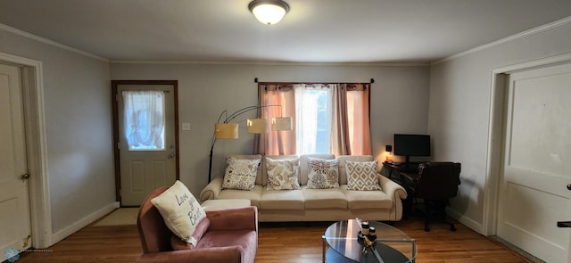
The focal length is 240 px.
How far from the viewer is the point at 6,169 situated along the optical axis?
246cm

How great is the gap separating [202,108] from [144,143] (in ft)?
3.56

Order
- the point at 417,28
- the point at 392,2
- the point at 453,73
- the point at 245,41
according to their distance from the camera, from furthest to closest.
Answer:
the point at 453,73, the point at 245,41, the point at 417,28, the point at 392,2

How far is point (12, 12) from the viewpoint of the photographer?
202cm

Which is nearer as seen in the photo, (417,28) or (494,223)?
(417,28)

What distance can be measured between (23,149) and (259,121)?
8.40ft

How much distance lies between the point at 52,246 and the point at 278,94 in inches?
133

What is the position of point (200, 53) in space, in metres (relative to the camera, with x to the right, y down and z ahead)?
(-1.19, -1.08, 3.40)

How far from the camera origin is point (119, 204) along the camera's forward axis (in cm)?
393

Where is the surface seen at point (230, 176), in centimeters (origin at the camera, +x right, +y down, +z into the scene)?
(-78, 65, 347)

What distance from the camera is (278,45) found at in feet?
9.71

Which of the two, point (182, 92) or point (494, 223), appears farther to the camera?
point (182, 92)

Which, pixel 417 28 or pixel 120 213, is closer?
pixel 417 28

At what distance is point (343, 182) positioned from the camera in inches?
145

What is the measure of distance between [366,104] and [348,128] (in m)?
0.50

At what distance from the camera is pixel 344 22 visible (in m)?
2.24

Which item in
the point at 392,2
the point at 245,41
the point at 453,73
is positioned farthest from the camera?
the point at 453,73

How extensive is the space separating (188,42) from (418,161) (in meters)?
3.89

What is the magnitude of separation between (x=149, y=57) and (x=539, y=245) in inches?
207

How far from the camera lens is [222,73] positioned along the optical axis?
391 centimetres

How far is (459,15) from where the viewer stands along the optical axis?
2.08m

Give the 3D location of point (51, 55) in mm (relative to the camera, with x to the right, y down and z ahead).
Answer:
(-2688, -870, 2805)

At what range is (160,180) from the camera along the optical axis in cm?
394
